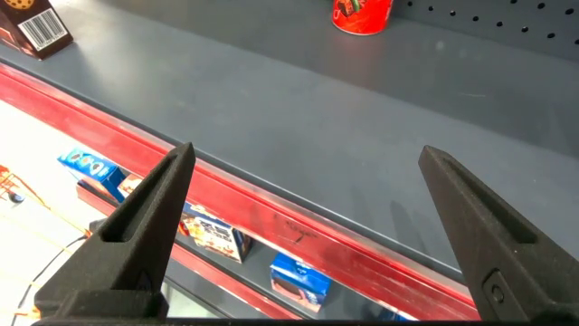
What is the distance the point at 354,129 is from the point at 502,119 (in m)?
0.138

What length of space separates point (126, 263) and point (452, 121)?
276mm

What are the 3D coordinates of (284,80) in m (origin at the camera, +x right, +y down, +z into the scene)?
(-0.004, -0.083, 0.301)

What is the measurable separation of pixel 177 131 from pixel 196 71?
84mm

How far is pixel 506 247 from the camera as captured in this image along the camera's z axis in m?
0.075

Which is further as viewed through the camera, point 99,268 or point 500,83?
point 500,83

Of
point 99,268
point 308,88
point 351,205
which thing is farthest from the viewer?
point 308,88

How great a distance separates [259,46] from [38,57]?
239 millimetres

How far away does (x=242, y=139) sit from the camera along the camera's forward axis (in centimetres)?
25.3

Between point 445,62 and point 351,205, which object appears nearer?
point 351,205

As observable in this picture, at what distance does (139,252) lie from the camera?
0.075 m

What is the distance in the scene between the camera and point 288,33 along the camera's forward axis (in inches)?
13.99

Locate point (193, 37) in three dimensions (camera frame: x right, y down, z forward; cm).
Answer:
(-11.3, -14.8, 34.9)

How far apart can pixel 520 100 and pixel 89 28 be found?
0.491 metres

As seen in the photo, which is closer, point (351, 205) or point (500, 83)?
point (351, 205)

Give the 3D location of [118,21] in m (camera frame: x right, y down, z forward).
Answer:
(-0.217, -0.180, 0.374)

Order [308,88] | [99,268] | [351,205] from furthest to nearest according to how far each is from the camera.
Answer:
[308,88], [351,205], [99,268]

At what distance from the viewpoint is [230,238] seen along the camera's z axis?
1.719 ft

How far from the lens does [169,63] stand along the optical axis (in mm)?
318

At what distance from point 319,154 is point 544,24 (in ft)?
1.054

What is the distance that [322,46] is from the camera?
0.338 m

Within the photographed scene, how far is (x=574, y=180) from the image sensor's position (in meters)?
0.224

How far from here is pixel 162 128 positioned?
0.262m
